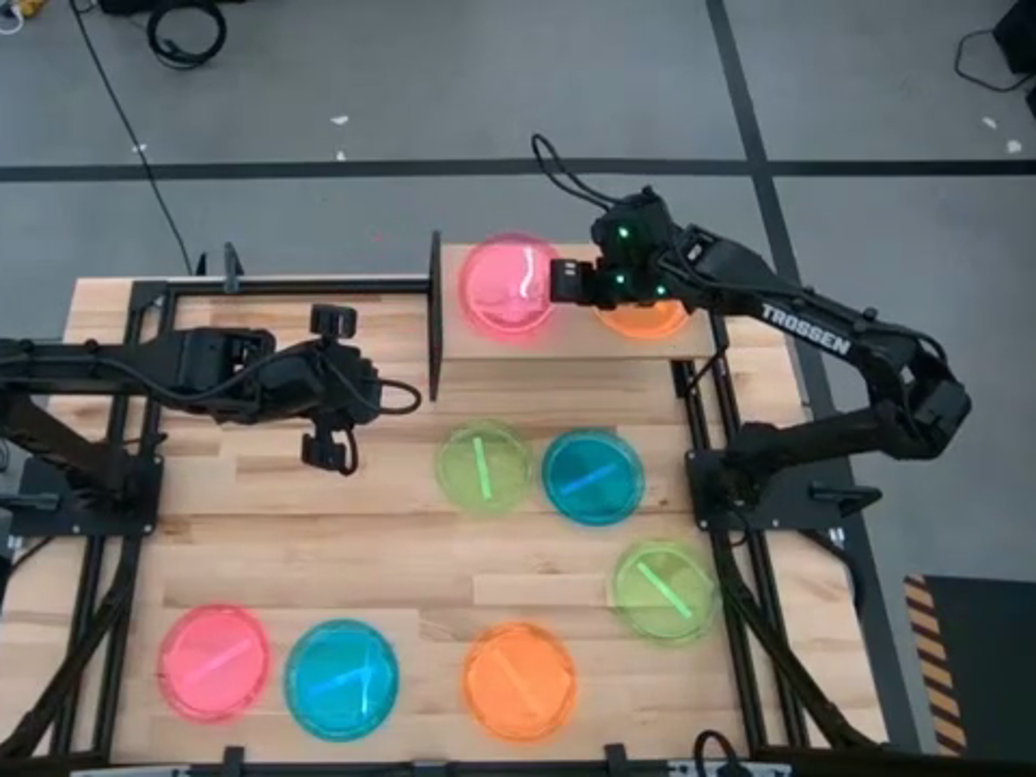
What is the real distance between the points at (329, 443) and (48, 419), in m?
0.329
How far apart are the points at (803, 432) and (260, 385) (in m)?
0.644
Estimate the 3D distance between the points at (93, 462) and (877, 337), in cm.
89.9
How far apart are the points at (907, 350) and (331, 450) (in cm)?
58.3
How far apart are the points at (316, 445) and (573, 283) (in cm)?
37.9
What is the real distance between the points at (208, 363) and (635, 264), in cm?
52.3
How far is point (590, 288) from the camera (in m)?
0.909
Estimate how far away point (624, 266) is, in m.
0.854
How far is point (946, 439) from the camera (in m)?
0.662
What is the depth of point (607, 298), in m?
0.890
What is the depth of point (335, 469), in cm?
75.8
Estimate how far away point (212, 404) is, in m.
0.618
